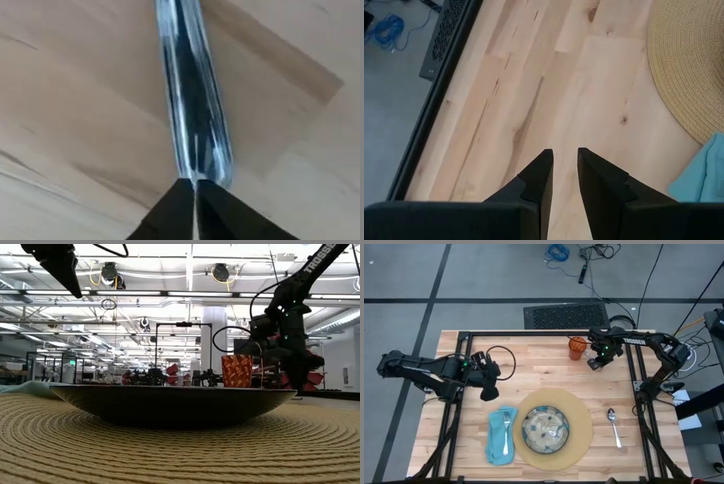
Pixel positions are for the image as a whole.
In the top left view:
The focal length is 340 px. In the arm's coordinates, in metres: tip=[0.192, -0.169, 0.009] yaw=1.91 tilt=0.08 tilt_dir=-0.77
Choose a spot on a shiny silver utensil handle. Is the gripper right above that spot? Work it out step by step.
Shiny silver utensil handle: pixel (188, 79)
Spot straight below the gripper: (193, 166)
Error right in the picture ≈ -0.002 m
Error up in the picture ≈ 0.033 m
Picture right, in the arm's axes = (cos(yaw), sin(yaw)) = (cos(1.91), sin(1.91)) = (-0.333, 0.943)
Picture up, in the arm's axes = (-sin(yaw), cos(yaw)) = (-0.943, -0.333)
Move = error right × picture right + error up × picture up = -0.002 × (-0.333, 0.943) + 0.033 × (-0.943, -0.333) = (-0.030, -0.013) m
Target = tip + move = (0.192, -0.169) + (-0.030, -0.013) = (0.162, -0.182) m
Distance to move = √((-0.030)² + (-0.013)²) = 0.033 m
Lined up (within 0.02 m)? 0.033 ≥ 0.02, so no
